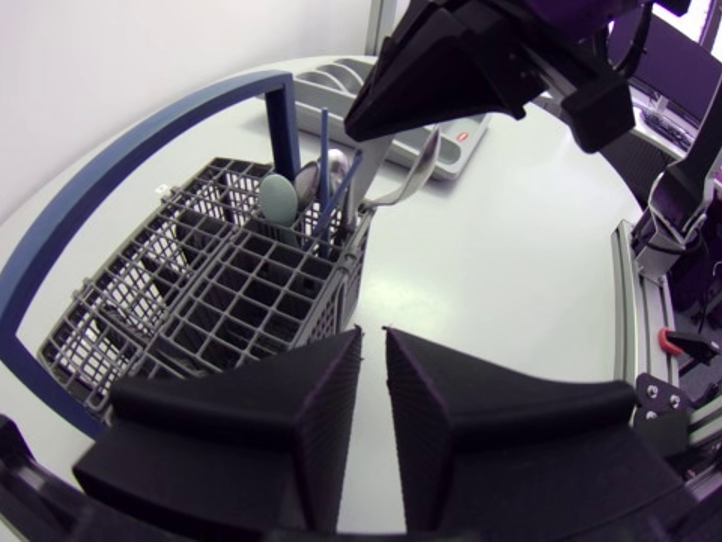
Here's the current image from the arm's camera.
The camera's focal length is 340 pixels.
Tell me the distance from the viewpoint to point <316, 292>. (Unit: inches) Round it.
8
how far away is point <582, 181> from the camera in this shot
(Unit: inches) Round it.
21
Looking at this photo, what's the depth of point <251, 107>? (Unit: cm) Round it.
57
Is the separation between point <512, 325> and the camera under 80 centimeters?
yes
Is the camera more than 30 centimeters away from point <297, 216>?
no
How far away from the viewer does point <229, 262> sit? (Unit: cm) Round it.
19
